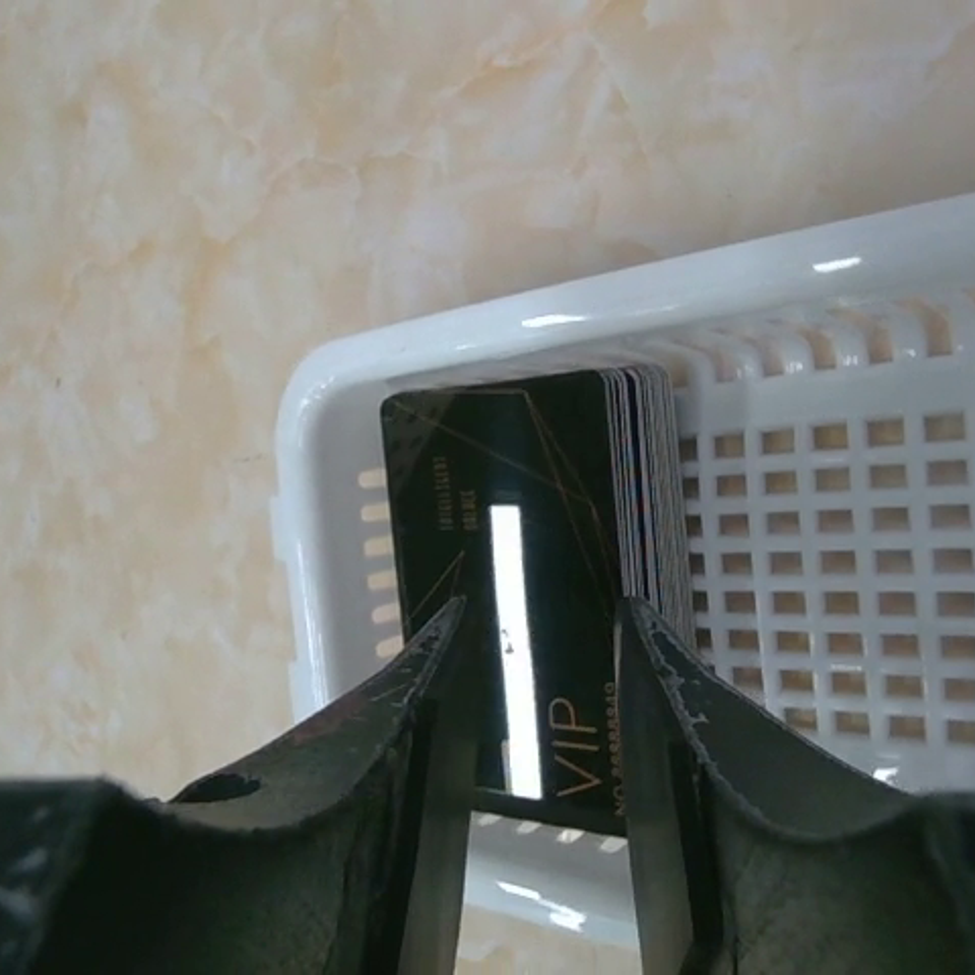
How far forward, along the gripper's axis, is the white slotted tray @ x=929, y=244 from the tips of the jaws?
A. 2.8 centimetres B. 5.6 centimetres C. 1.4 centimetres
C
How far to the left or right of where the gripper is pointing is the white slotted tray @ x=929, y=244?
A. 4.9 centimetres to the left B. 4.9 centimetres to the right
B
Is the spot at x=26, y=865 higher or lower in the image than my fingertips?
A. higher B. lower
B
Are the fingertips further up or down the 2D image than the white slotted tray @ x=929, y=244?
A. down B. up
A
